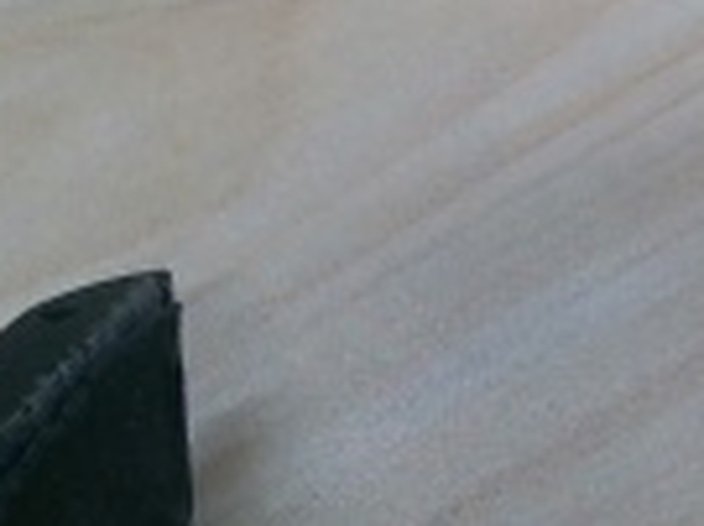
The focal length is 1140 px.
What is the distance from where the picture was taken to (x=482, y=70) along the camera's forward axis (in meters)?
0.13

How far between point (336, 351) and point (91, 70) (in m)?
0.05

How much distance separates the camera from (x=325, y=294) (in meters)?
0.12

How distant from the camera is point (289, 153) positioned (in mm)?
131

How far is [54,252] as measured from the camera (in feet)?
0.42

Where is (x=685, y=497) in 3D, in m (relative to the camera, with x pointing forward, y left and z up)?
(0.105, -0.032, -0.023)

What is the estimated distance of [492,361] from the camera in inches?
4.52

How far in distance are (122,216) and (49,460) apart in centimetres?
6.2

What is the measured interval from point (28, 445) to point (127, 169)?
67mm

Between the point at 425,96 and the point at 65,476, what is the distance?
72 millimetres

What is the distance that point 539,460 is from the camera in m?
0.11

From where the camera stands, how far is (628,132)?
125mm

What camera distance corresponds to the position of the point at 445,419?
11.3cm

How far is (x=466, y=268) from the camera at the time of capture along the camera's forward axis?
0.395 feet

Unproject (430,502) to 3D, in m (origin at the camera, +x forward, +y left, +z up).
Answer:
(0.109, -0.008, -0.023)

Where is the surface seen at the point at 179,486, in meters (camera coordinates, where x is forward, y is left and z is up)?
(0.095, 0.013, -0.018)
